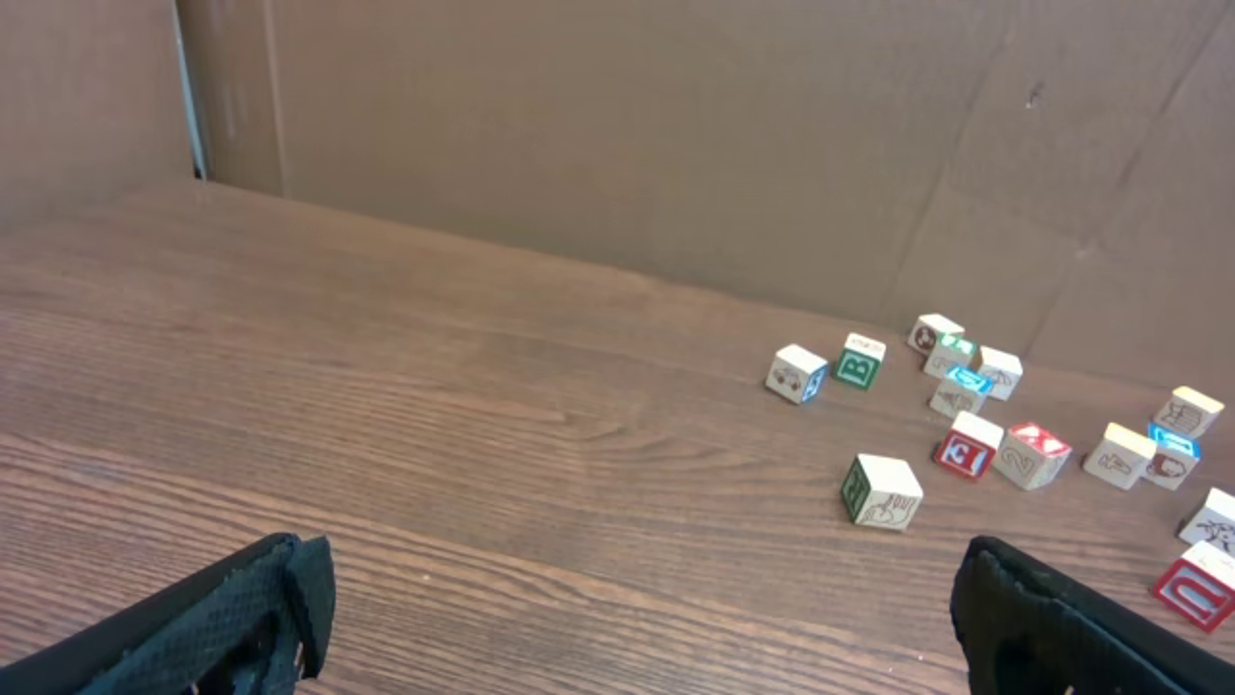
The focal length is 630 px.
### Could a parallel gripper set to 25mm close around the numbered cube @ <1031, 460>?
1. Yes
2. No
2

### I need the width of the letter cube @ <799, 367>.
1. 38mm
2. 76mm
1

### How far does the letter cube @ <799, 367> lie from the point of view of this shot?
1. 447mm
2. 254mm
1

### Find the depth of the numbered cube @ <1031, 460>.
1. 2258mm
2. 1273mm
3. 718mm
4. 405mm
4

